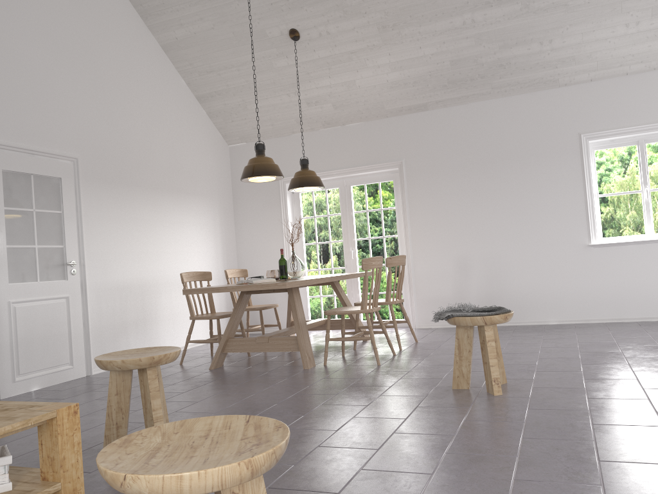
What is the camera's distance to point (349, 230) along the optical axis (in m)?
7.54

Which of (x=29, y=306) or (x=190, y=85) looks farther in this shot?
(x=190, y=85)

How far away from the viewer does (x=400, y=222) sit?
286 inches

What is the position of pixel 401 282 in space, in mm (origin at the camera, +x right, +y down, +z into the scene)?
(727, 359, 5732)

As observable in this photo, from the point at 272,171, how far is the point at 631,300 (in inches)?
160

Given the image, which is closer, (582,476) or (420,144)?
(582,476)

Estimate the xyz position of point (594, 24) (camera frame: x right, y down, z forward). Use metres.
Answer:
(2.66, -2.23, 5.71)

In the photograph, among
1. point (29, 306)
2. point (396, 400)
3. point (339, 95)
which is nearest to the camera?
point (396, 400)

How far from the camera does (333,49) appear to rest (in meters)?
6.44

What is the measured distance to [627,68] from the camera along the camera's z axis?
6056mm

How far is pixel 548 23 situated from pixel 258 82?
3.32 meters

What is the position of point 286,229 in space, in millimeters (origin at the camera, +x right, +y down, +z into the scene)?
(-577, -230, 7698)

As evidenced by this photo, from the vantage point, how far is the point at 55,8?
535 centimetres

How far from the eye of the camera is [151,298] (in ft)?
20.5

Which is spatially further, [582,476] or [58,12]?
[58,12]

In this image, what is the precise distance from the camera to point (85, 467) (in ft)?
8.79

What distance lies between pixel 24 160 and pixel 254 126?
3274 mm

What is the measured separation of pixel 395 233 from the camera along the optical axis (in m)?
7.32

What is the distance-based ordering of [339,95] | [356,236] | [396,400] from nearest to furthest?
[396,400] → [339,95] → [356,236]

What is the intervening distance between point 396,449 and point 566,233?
15.0 feet

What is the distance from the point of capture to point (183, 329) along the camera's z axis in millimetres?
6720

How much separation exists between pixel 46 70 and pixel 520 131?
4971 mm

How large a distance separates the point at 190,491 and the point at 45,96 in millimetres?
5004
